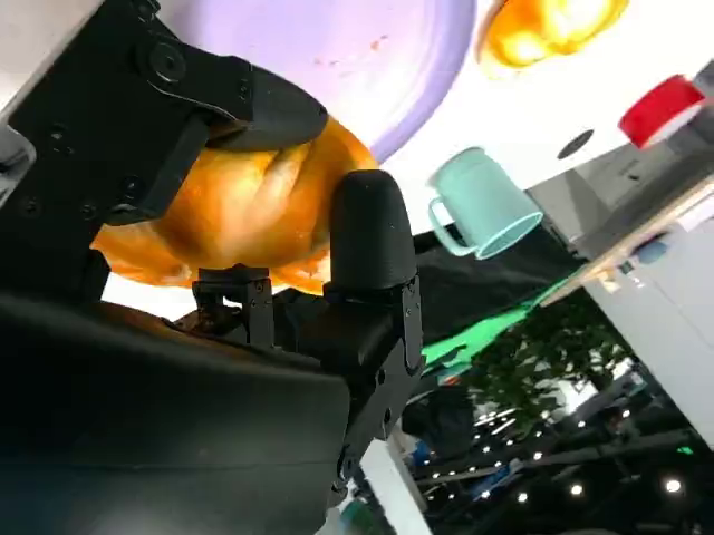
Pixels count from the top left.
how far away is the point at (595, 357) from the point at (533, 74)
Measure in centimeters. A rough figure will do. 402 cm
Find the plate. Give the pixel, then the depth in centimeters. (336, 57), 25 cm
